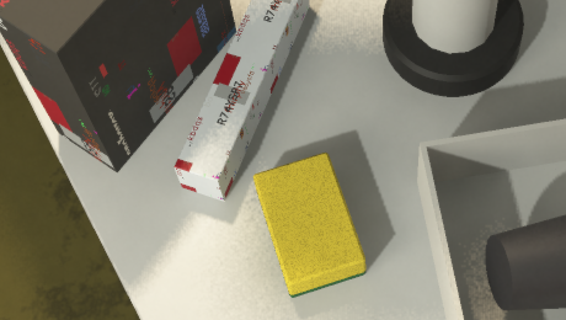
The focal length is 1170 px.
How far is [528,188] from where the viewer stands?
0.937 meters

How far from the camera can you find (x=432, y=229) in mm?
892

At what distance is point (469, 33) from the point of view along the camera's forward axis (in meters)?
0.930

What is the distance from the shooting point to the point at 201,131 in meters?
0.936

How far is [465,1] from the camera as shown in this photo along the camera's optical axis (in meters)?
0.886

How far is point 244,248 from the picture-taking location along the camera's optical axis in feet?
3.080

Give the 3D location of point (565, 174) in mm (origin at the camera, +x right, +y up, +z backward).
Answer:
(228, -12, -940)

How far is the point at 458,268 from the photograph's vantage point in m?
0.914

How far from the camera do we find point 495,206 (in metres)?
0.933

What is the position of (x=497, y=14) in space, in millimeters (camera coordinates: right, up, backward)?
(180, 122, -969)

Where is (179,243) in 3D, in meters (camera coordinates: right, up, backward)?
(-0.083, -0.066, -0.945)

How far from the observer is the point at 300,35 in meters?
1.016
